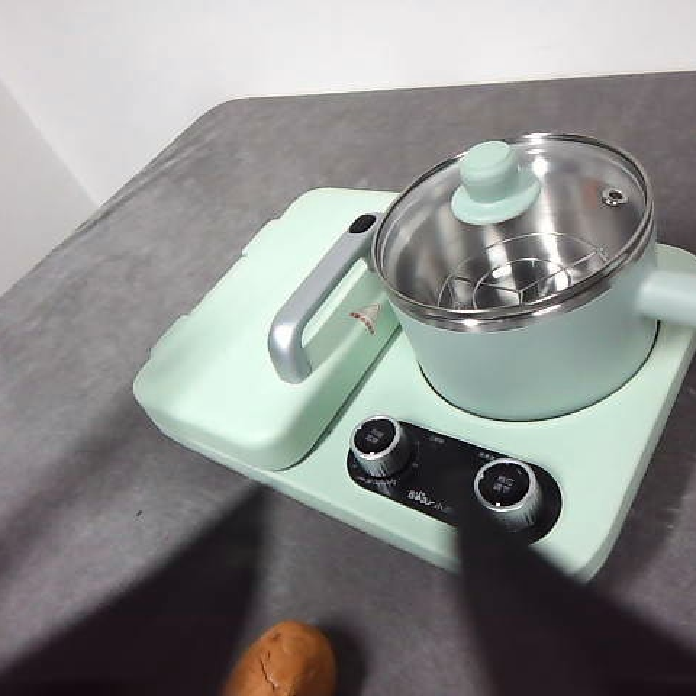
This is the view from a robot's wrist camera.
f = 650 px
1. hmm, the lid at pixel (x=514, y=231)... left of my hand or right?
right
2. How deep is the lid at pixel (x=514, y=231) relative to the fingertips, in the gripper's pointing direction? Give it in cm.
25.3
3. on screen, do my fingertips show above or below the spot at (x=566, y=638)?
above
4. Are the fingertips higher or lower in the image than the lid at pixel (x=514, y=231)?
lower
